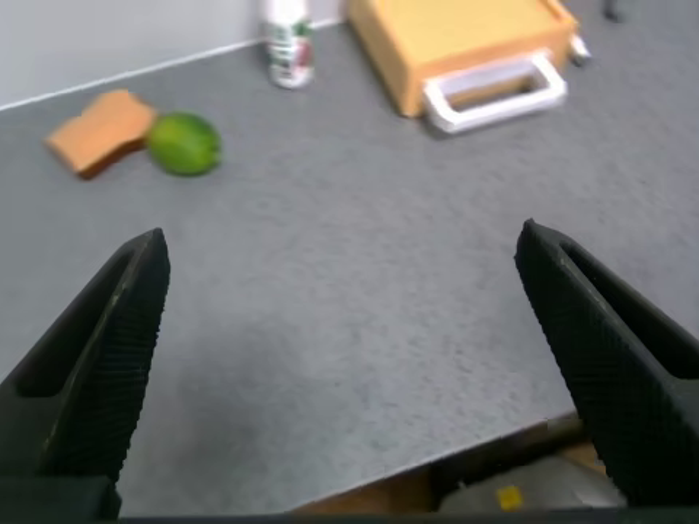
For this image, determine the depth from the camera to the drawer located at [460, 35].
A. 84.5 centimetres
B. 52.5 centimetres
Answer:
B
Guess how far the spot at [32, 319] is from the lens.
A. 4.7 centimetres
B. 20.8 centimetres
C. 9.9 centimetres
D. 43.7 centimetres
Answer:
D
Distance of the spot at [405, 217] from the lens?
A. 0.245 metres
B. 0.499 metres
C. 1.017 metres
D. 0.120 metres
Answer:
B
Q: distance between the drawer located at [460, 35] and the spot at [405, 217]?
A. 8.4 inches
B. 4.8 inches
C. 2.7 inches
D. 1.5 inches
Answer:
A
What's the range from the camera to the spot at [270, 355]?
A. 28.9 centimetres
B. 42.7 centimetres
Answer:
B
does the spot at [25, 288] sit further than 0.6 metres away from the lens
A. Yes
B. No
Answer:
B
